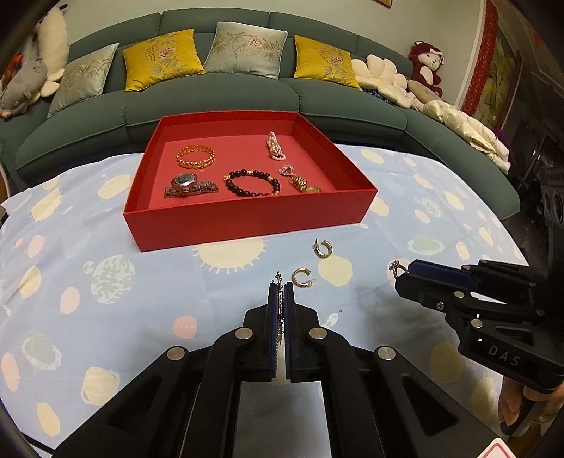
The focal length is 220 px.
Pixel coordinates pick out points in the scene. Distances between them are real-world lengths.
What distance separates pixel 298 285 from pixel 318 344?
10.6 centimetres

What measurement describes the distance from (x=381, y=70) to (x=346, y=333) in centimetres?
174.6

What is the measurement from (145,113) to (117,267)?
73.4 centimetres

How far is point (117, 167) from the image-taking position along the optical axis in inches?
9.89

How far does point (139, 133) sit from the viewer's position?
0.63 m

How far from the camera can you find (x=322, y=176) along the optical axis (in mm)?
302

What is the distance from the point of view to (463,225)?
0.988 ft

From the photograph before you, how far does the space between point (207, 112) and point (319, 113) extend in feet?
2.21

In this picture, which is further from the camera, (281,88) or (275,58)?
(275,58)

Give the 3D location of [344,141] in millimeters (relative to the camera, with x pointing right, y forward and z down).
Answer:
(325, 1058, -512)

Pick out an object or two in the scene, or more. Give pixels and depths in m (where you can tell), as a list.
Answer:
- watch (189,186): 0.218 m
- pink bead strand (276,146)
- gold bangle (196,158)
- red tray (247,222): 0.188 m
- dark bead bracelet (252,182)
- dangling filigree earring (280,304): 0.108 m

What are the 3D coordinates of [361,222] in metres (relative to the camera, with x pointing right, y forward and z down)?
(0.093, 0.248, -0.018)

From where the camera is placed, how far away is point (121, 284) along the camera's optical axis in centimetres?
14.8

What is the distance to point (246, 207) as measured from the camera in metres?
0.17

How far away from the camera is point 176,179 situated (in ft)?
0.71

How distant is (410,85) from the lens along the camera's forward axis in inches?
49.99

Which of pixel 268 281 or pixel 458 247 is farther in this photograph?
pixel 458 247

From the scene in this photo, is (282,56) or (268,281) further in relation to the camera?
(282,56)
